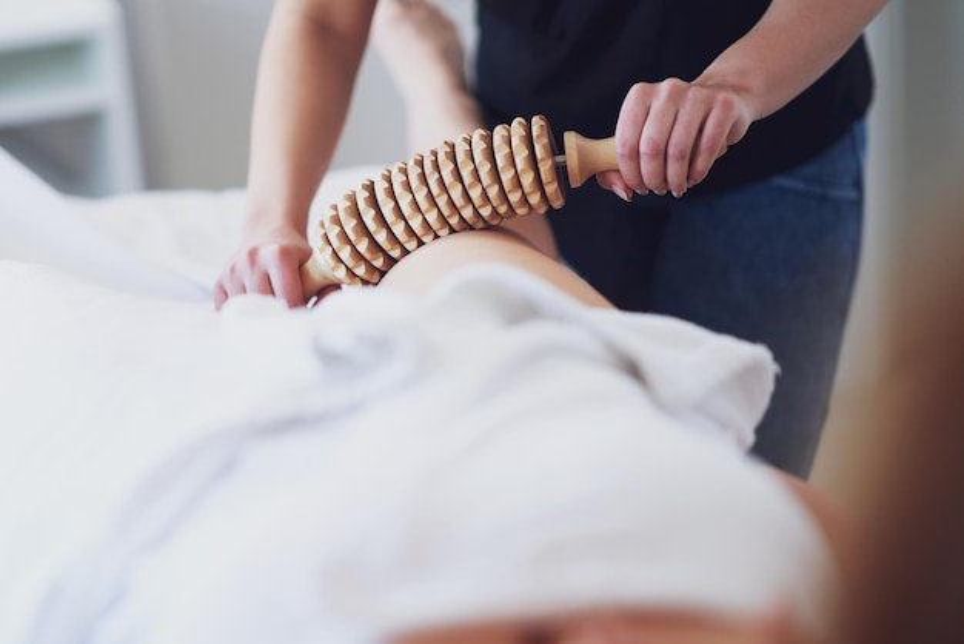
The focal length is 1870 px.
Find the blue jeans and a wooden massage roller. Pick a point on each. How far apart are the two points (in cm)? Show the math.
Blue jeans: at (744, 273), depth ≈ 193.9 cm
Wooden massage roller: at (448, 196), depth ≈ 135.3 cm
Difference across the image ≈ 29.8 cm
Depth difference = 193.9 − 135.3 = 58.6 cm
Total distance = √(difference across the image² + depth difference²) = √(29.8² + 58.6²) = 65.7 cm
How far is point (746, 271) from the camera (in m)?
1.937
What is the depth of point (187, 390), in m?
1.157
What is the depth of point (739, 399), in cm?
117.6
